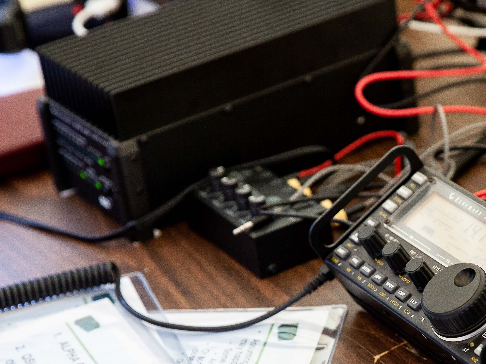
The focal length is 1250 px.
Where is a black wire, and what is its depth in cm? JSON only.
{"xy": [59, 230], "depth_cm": 92.5}
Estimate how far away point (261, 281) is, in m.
0.869
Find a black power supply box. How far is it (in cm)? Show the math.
Pixel: (212, 88)
Edges: (47, 140), (395, 29)
Size in the image = √((395 - 47)² + (140 - 29)²) = 365 px
Physical size ≈ 26.8 cm
Distance from the camera = focal length · physical size / size in the image = 1250 · 26.8 / 365 = 91.8 cm
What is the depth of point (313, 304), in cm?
84.3
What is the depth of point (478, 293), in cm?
72.0
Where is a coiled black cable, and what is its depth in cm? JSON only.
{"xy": [74, 287], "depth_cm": 86.2}
